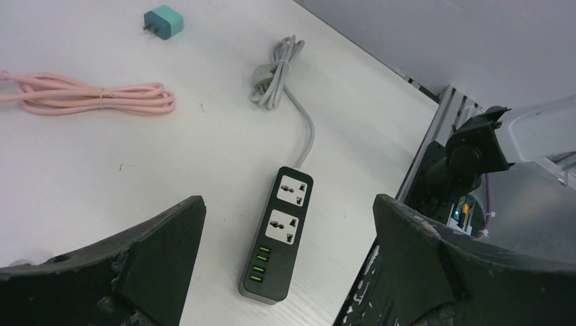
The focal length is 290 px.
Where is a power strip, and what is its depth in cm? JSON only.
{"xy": [267, 275], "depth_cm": 30.6}
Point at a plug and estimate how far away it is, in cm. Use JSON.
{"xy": [162, 20], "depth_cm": 44.7}
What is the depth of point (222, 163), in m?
0.388
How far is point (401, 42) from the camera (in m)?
0.662
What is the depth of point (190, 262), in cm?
12.7
